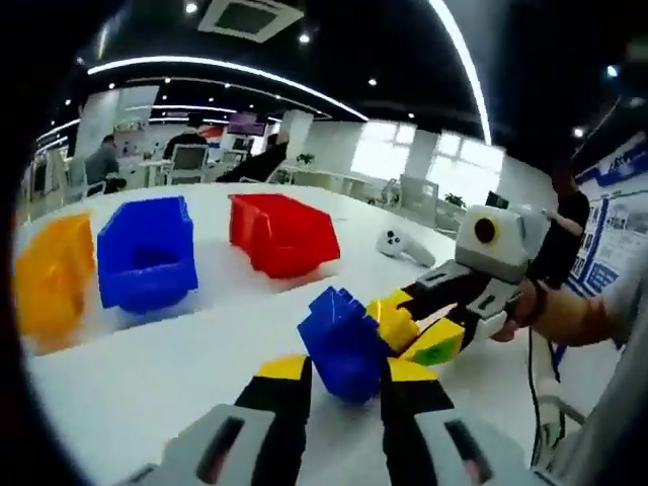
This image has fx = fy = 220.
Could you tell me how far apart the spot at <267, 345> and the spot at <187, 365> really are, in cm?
7.6 centimeters.
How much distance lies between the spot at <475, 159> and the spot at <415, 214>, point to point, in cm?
285.0 centimeters.
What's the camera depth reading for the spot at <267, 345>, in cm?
17.5 centimeters.
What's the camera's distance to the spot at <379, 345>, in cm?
11.6 centimeters.
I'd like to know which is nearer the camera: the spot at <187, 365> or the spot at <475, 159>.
The spot at <187, 365>.
